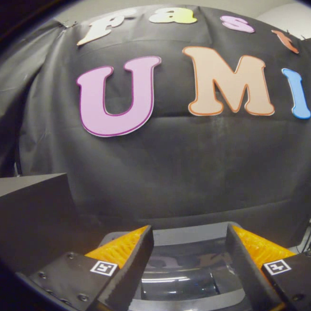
* **the surface at <250, 99> camera range (cm):** 43.7
* **the surface at <214, 68> camera range (cm):** 43.4
* **the surface at <282, 72> camera range (cm):** 41.6
* **the surface at <271, 118> camera range (cm):** 43.9
